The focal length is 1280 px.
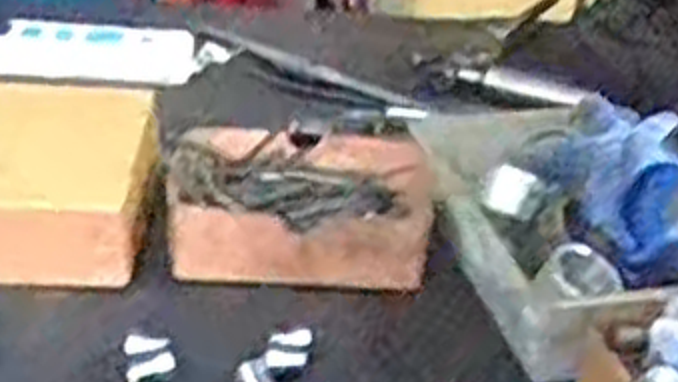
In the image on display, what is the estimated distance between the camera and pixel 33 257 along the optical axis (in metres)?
0.80

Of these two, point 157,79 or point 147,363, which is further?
point 157,79

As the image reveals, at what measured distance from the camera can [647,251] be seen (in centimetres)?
77.7

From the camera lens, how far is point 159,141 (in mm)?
879

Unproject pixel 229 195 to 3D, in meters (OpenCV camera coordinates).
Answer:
(-0.072, 0.003, 0.851)

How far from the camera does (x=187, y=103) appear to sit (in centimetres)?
107.9

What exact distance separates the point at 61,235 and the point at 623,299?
34.4 cm

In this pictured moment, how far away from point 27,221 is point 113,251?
56 mm

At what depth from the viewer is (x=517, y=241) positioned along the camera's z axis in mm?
831

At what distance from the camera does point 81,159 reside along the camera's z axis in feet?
2.79

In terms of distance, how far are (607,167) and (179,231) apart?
0.27m

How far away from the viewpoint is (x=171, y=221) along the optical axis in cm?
82.3

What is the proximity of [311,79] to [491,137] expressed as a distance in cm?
27.1

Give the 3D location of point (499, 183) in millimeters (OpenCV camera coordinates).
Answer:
(107, -5, 847)

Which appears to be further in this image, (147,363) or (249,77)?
(249,77)

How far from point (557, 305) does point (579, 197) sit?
0.12m

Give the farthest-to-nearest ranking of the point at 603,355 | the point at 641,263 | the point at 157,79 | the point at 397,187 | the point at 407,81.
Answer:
the point at 407,81, the point at 157,79, the point at 397,187, the point at 641,263, the point at 603,355

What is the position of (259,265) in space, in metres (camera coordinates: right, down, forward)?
(-0.049, 0.046, 0.796)

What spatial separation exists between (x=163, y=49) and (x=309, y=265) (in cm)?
38.5

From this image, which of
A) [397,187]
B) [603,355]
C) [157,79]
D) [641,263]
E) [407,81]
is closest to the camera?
[603,355]

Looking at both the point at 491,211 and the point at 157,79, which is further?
the point at 157,79

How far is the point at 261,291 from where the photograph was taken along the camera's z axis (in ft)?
2.63

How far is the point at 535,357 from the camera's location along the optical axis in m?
0.76
